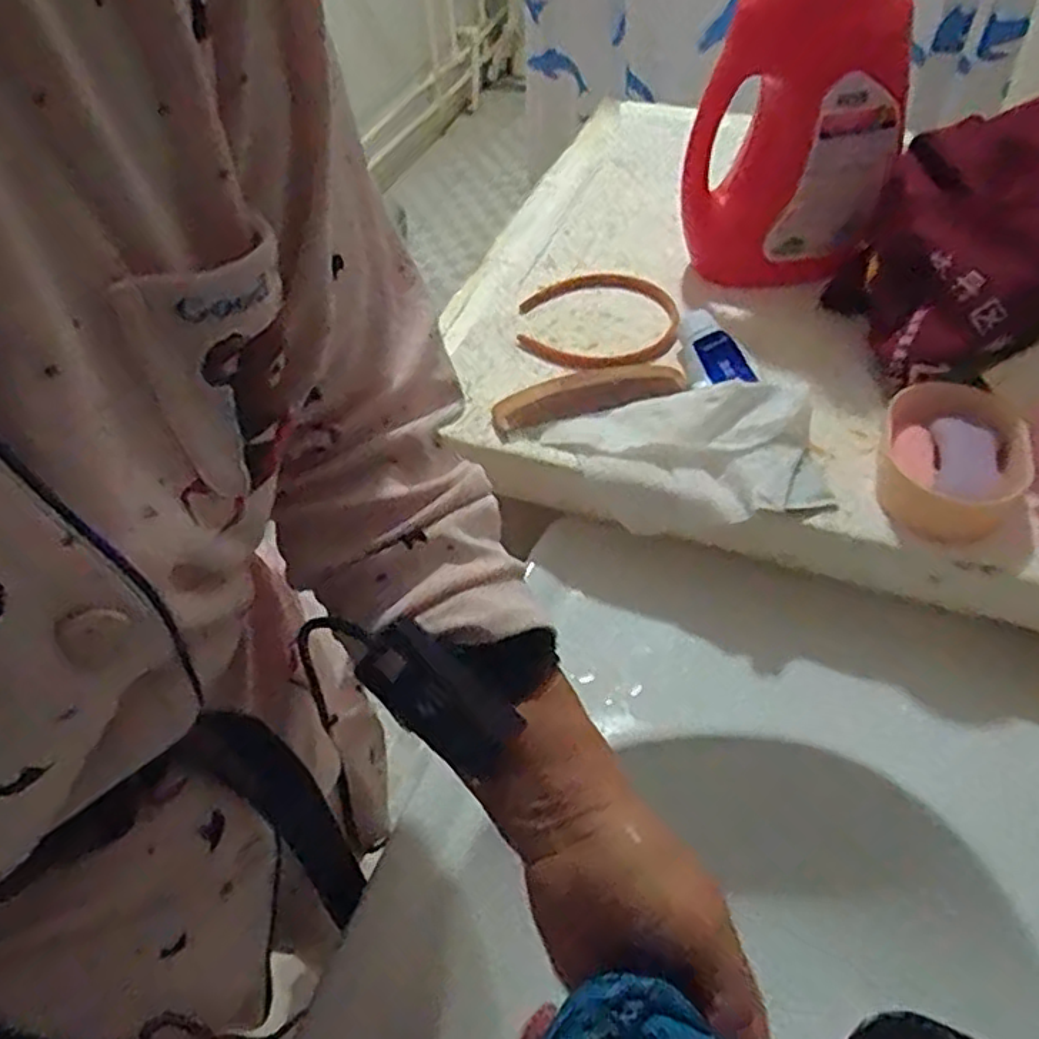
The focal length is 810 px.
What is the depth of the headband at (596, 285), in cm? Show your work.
Edges: (518, 313), (679, 313)
Actual size ≈ 13.9 cm
Size in the image = 679 − 518 = 161 px
Distance = focal length × actual size ÷ size in the image = 810 × 13.9 ÷ 161 = 69.9 cm
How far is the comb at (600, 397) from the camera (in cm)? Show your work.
Edges: (491, 420), (680, 370)
Actual size ≈ 15.2 cm
Size in the image = √((680 − 491)² + (420 − 370)²) = 196 px
Distance = focal length × actual size ÷ size in the image = 810 × 15.2 ÷ 196 = 62.8 cm
